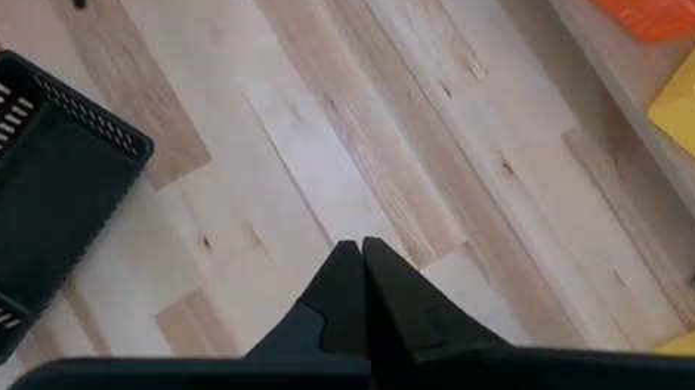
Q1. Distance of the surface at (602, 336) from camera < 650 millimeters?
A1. Yep.

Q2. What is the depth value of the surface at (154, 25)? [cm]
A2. I'd estimate 34.3 centimeters.

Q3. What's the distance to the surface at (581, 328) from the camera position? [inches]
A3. Close to 14.8 inches.

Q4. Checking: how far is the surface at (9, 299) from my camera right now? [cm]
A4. Around 30.2 centimeters.

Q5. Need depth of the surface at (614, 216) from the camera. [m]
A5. 0.392 meters from the camera.

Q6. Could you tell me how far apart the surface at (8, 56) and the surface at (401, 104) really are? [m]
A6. About 0.267 meters.

